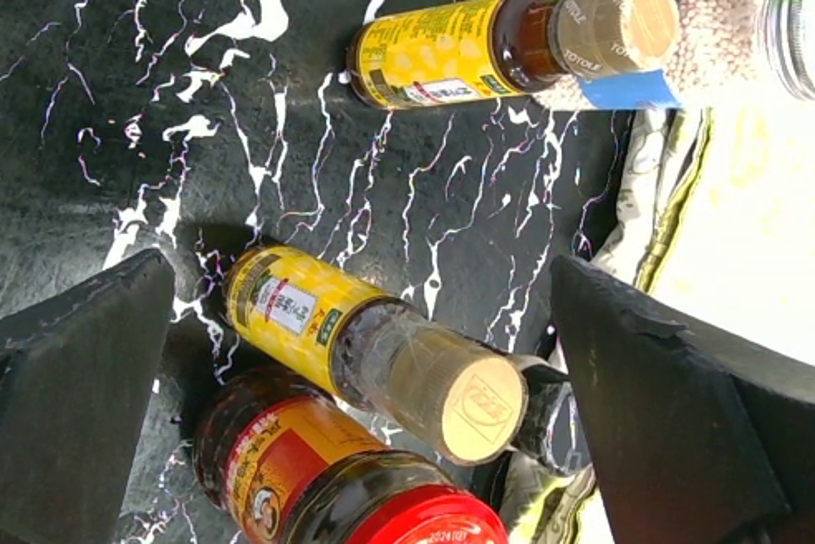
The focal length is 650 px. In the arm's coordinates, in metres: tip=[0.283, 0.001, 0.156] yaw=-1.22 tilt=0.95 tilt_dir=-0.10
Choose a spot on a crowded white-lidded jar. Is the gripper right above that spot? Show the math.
Crowded white-lidded jar: pixel (774, 30)
Where the gripper would land: (187, 213)
Error right in the picture: about 0.188 m
Error up in the picture: about 0.076 m
Picture right, in the arm's axes = (cos(yaw), sin(yaw)) = (cos(-1.22), sin(-1.22)) = (0.344, -0.939)
Picture up, in the arm's axes = (-sin(yaw), cos(yaw)) = (0.939, 0.344)
Move = error right * picture right + error up * picture up = 0.188 * (0.344, -0.939) + 0.076 * (0.939, 0.344) = (0.136, -0.150) m
New position = tip + move = (0.283, 0.001) + (0.136, -0.150) = (0.419, -0.149) m
Distance to move = sqrt(0.136^2 + (-0.150)^2) = 0.202 m
Lined up (within 0.02 m)? 0.202 >= 0.02, so no
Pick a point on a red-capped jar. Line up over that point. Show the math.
Red-capped jar: pixel (322, 498)
Where the gripper would land: (187, 213)
Error right in the picture: about 0.012 m
Error up in the picture: about -0.078 m
Picture right, in the arm's axes = (cos(yaw), sin(yaw)) = (cos(-1.22), sin(-1.22)) = (0.344, -0.939)
Picture up, in the arm's axes = (-sin(yaw), cos(yaw)) = (0.939, 0.344)
Move = error right * picture right + error up * picture up = 0.012 * (0.344, -0.939) + (-0.078) * (0.939, 0.344) = (-0.069, -0.038) m
New position = tip + move = (0.283, 0.001) + (-0.069, -0.038) = (0.214, -0.037) m
Distance to move = sqrt((-0.069)^2 + (-0.038)^2) = 0.079 m
Lined up already (within 0.02 m)? 0.079 >= 0.02, so no
